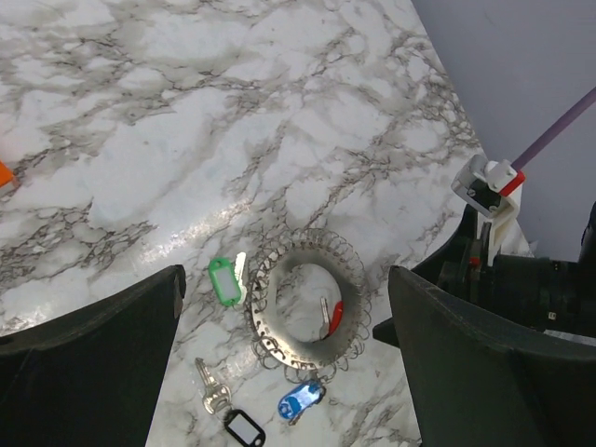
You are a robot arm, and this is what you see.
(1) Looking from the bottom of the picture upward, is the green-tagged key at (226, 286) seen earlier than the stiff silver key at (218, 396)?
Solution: No
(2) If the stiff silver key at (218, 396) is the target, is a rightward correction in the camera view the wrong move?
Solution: Yes
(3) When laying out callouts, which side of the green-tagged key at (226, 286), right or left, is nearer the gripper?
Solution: Right
